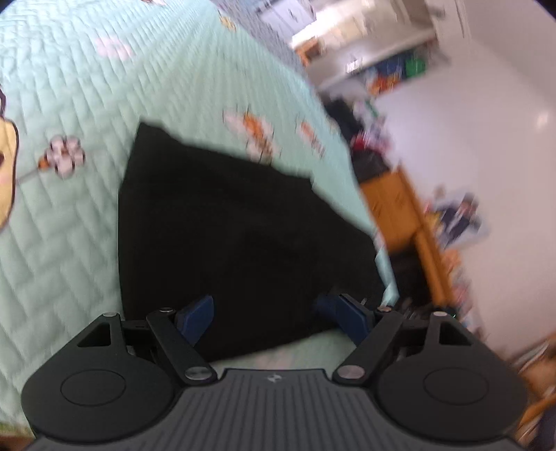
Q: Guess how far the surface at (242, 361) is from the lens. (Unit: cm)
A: 18.1 cm
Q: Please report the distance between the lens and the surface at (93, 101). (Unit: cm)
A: 15.2 cm
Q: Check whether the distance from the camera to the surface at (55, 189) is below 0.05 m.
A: no
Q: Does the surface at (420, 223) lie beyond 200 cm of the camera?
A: no
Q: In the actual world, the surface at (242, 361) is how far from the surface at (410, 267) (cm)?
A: 144.3 cm
